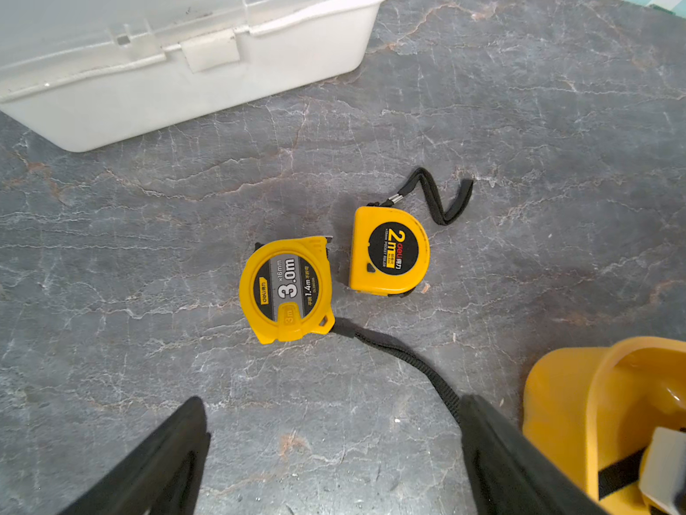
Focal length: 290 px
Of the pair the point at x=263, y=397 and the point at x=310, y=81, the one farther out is the point at x=310, y=81.
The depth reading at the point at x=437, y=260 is 23.3 centimeters.
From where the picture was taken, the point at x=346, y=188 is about 23.3 centimeters away.
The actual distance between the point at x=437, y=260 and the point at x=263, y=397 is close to 15.7 centimeters.
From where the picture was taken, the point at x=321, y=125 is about 24.0 centimeters away.
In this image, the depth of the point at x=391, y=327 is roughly 21.7 centimeters.
